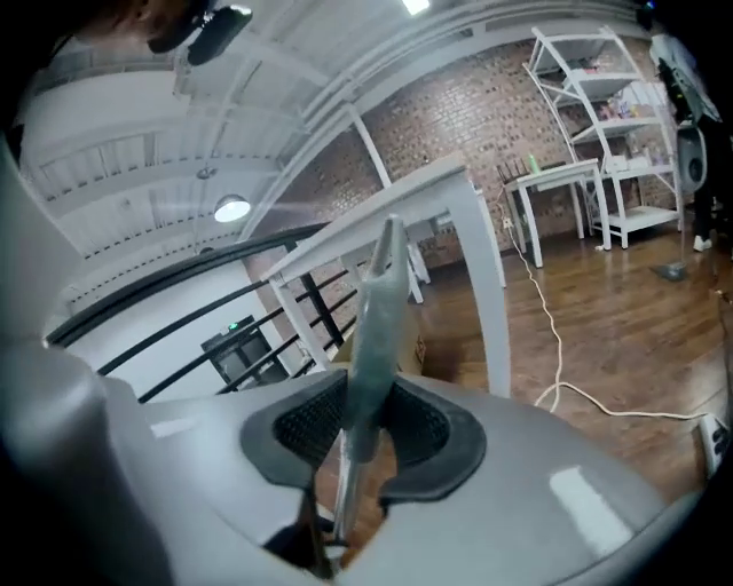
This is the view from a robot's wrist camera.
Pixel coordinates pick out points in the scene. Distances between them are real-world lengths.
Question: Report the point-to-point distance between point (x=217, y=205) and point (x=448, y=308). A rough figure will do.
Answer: 272 cm

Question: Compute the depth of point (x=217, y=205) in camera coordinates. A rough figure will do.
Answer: 159 cm

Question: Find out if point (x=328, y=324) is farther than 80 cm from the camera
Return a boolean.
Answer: true

